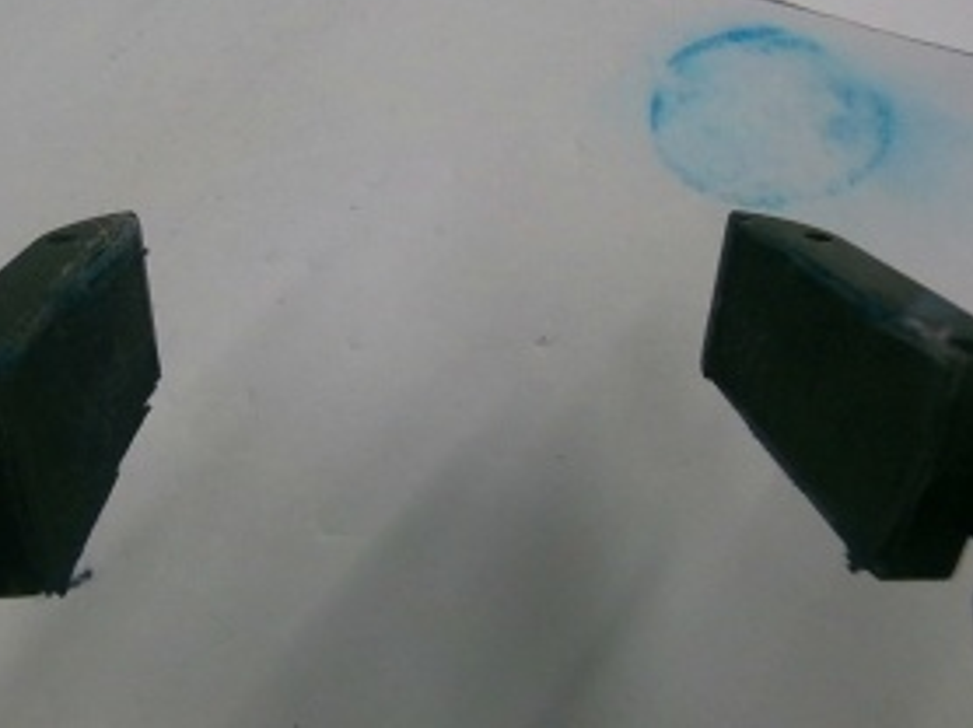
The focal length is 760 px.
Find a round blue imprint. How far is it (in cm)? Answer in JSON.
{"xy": [771, 124], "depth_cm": 15.4}
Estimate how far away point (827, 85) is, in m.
0.155
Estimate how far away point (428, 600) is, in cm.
12.2
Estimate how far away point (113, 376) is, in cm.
9.3
